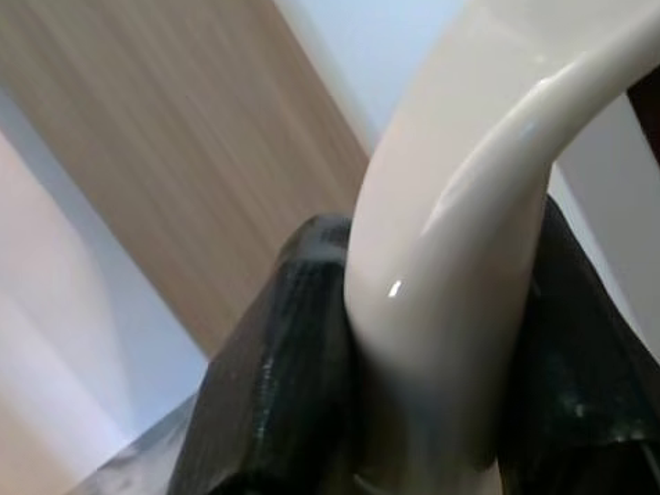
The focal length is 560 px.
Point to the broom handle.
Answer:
(474, 237)

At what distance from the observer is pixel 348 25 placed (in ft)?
2.628

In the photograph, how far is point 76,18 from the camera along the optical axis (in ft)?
2.821

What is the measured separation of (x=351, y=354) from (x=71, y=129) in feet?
2.974

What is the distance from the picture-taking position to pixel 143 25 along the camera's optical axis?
2.891 ft

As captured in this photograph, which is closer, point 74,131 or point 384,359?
point 384,359

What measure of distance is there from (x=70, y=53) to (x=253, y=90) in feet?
0.895

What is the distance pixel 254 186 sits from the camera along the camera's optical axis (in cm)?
93.1

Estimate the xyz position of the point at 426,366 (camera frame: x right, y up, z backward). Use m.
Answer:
(0.011, -0.013, -0.061)

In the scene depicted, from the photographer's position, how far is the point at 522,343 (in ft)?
0.199

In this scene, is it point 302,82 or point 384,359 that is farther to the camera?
point 302,82

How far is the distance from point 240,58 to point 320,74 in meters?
0.133

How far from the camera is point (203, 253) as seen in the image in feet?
2.983

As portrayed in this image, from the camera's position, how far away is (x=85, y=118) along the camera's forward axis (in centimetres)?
86.4

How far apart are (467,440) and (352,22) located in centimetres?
80.3

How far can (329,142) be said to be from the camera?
0.972 meters

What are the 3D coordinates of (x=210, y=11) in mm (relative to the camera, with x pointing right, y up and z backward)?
(-190, 376, -904)
